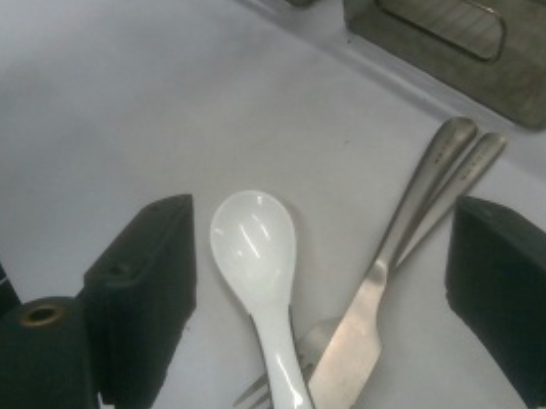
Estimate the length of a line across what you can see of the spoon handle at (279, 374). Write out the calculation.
Real size ≈ 1.3 cm
Endpoints: (267, 378), (299, 370)
Size in the image = √((299 − 267)² + (378 − 370)²) = 33 px
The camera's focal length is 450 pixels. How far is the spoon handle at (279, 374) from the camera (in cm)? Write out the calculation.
Distance from the camera = focal length × real size ÷ size in the image = 450 × 1.3 ÷ 33 = 17.7 cm
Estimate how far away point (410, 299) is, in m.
0.206
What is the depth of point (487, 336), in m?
0.086
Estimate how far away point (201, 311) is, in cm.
22.2
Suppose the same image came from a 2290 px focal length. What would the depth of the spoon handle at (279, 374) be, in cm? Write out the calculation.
Distance from the camera = focal length × real size ÷ size in the image = 2290 × 1.3 ÷ 33 = 90.2 cm
